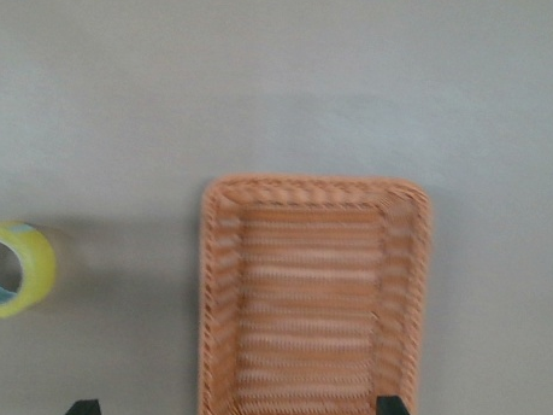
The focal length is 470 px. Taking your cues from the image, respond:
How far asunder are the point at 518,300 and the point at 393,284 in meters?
0.16

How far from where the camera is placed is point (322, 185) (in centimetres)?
50.0

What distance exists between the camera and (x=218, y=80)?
0.56 metres

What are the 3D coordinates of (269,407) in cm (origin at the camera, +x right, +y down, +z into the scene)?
(-0.9, 25.5, 58.1)

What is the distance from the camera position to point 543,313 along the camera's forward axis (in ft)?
1.84

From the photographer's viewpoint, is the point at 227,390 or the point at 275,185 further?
the point at 227,390

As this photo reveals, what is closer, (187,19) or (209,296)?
(209,296)

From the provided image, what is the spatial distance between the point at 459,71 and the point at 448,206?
155 millimetres

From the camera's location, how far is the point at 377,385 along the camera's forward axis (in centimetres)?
56.9

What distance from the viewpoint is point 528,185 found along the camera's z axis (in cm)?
55.1

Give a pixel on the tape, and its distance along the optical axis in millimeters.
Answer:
(0, 268), 583 millimeters

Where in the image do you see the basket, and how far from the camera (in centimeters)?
(312, 320), 56.9 centimeters

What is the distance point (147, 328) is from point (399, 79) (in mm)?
429

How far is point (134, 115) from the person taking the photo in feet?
1.84

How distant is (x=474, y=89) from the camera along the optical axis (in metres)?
0.55

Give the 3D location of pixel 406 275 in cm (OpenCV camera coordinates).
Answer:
(14.6, 7.7, 52.0)

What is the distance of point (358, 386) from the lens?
1.885 feet

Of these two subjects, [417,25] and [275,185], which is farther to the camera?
[417,25]

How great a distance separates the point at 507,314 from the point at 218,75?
45.1 centimetres
